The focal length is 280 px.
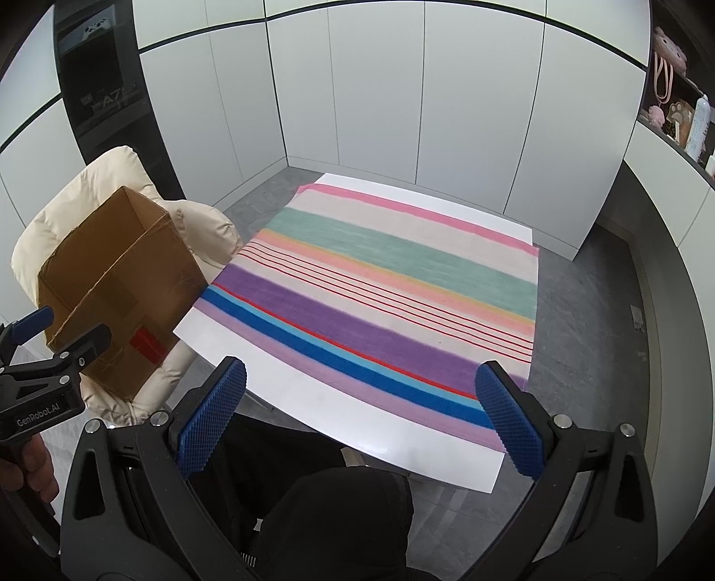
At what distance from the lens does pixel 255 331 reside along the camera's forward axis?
39.9 centimetres

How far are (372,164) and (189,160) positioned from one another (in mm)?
958

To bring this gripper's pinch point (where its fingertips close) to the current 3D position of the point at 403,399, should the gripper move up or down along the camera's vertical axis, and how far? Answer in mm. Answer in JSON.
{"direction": "down", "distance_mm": 116}

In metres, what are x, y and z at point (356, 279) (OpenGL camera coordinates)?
(-0.003, 0.001, -0.457)

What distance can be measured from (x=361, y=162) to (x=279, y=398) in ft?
4.405

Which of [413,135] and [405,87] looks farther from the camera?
[413,135]

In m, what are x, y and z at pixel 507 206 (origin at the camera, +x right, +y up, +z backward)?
(0.703, 0.348, -1.125)

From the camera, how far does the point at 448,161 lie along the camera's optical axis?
1139 mm

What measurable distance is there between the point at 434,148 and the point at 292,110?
859 millimetres

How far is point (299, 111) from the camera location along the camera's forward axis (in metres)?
1.341

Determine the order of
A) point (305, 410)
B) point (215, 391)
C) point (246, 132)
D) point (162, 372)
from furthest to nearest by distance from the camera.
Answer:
1. point (246, 132)
2. point (162, 372)
3. point (305, 410)
4. point (215, 391)

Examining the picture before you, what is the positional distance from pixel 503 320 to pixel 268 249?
441 mm

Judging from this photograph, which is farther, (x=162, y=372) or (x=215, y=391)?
(x=162, y=372)

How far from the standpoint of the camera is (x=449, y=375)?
0.344 meters

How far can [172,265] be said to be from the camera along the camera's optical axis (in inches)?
14.89

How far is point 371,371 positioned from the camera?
354mm

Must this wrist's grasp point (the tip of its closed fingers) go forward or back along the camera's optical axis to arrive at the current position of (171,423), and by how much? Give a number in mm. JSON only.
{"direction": "back", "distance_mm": 68}

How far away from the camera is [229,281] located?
1.519 feet

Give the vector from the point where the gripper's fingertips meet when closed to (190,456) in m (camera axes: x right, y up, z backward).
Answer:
(-0.051, -0.016, 0.071)

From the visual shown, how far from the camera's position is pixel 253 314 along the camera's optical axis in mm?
418

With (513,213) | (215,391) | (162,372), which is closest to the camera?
(215,391)

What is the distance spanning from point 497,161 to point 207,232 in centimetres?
112.6

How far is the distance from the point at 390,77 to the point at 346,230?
0.923 m

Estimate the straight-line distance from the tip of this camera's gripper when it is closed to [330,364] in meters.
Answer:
0.249

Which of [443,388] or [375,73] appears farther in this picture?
[375,73]

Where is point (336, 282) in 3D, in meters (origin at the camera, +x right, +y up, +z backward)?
(-0.037, -0.003, -0.455)

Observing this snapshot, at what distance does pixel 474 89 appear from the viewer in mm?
830
